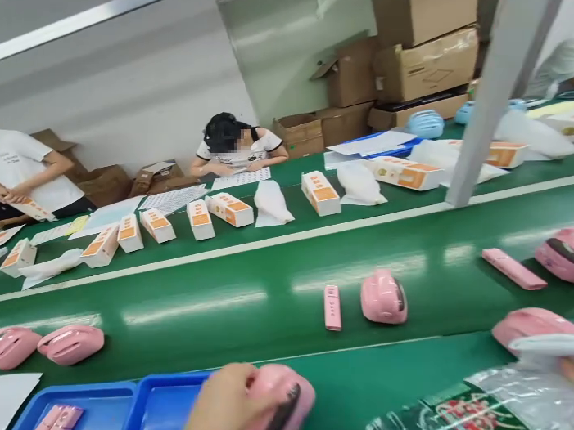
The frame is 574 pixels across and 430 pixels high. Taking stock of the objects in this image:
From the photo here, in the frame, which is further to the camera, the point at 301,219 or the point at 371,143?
the point at 371,143

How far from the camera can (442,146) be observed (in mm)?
1109

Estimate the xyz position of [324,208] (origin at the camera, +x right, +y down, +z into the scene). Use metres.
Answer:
(0.118, -0.029, 0.910)

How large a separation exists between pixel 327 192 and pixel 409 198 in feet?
0.872

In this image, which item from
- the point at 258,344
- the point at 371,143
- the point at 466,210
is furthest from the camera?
the point at 371,143

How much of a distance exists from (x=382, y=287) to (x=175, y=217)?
0.846 meters

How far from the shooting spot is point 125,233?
91.7cm

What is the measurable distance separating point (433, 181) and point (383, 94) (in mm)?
2075

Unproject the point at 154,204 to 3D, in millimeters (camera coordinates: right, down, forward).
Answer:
(-693, -77, 1240)

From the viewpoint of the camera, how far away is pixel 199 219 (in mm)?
915

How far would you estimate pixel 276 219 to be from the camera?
0.915 m

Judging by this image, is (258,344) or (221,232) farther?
(221,232)

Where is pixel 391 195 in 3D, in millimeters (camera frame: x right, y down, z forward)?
(341, -87, 965)

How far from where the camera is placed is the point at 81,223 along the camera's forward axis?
1.272m

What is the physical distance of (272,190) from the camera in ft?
3.344

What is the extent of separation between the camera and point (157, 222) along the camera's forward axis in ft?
3.106

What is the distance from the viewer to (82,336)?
1.732ft

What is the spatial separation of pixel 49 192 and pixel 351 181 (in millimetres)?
1648

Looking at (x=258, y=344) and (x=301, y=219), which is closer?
(x=258, y=344)

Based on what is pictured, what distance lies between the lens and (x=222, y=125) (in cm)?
119.1

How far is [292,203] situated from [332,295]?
0.522m

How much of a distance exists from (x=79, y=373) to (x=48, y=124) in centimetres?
380.1

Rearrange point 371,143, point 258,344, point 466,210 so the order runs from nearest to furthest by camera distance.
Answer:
1. point 258,344
2. point 466,210
3. point 371,143
